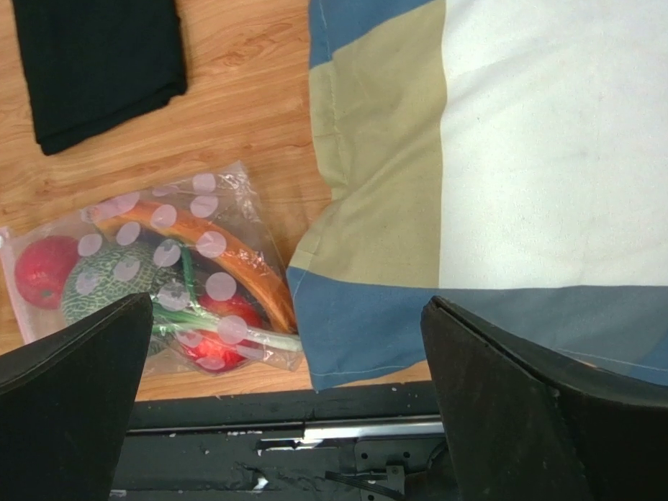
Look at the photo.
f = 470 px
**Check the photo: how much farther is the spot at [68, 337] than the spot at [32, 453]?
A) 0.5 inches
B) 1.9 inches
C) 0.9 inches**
C

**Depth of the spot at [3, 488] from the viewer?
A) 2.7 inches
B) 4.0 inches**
A

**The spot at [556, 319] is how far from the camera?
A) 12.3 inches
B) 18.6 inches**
A

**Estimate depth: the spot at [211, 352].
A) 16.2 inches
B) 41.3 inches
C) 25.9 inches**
A

